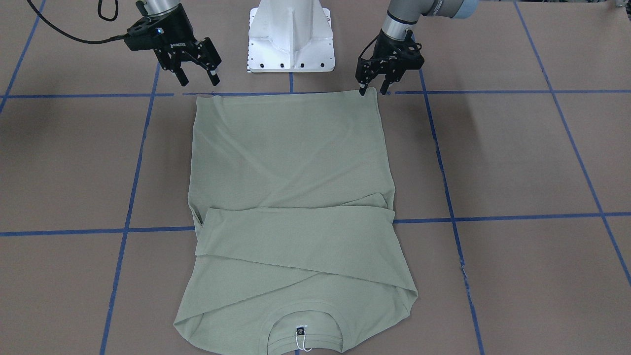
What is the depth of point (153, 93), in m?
0.975
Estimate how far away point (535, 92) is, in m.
1.046
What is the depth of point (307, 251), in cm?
79.1
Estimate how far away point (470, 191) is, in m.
0.891
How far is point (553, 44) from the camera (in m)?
1.130
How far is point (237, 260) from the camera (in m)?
0.785
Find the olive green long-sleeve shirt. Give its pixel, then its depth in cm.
(298, 249), 80.1 cm
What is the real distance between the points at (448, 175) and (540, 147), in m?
0.297
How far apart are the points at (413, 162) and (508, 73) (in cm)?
47.0
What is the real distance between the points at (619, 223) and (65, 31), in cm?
168.0
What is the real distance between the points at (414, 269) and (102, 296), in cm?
70.5
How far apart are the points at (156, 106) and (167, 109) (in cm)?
3.6
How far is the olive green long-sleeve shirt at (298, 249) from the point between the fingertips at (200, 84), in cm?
45.3
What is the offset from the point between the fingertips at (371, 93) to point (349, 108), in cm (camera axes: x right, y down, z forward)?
-5.9, 3.9, 2.0
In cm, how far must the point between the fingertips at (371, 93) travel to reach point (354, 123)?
9.8
